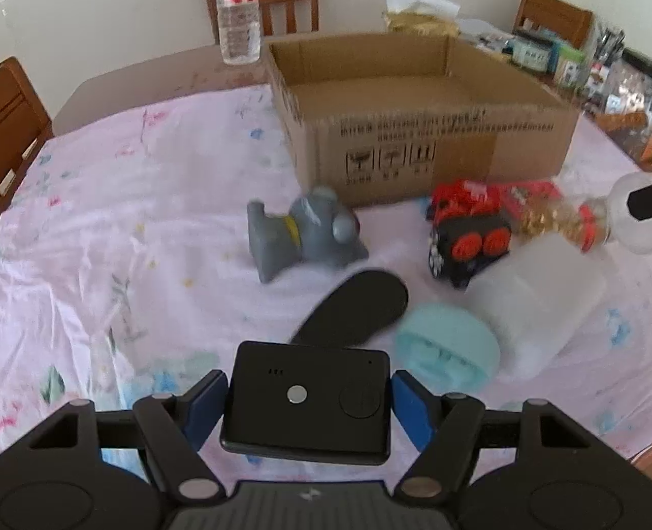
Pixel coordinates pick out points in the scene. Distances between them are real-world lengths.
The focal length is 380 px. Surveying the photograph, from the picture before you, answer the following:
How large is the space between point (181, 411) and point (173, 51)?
139.1cm

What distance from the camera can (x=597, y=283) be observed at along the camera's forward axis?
0.629 ft

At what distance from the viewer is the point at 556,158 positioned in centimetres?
29.3

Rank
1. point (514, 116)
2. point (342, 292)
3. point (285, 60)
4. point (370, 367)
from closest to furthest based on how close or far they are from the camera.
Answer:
1. point (370, 367)
2. point (342, 292)
3. point (514, 116)
4. point (285, 60)

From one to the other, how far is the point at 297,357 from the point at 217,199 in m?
0.183

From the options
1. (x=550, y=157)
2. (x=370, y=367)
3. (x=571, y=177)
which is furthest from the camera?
(x=571, y=177)

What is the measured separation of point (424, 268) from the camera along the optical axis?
246mm

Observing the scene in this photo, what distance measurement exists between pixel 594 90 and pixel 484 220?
0.547m

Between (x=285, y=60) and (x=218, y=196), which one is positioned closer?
(x=218, y=196)

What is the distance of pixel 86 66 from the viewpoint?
1025 mm

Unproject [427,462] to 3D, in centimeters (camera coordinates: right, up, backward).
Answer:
(2.1, -3.9, -6.6)

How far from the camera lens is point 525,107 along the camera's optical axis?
9.69 inches

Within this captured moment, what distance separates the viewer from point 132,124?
0.395 meters

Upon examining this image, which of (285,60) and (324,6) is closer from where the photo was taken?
(285,60)

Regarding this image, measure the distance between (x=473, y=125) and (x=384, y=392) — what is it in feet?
0.681

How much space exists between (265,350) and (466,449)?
0.098 metres

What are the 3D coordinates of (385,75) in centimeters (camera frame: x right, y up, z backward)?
(7.9, 24.9, -44.9)

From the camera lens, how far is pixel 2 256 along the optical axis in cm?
25.2

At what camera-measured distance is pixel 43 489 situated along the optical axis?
0.044 m

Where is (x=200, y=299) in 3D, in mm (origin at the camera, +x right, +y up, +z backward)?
(-79, -21, -228)

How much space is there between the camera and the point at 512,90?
0.344 metres

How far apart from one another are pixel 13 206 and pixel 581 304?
1.673 feet
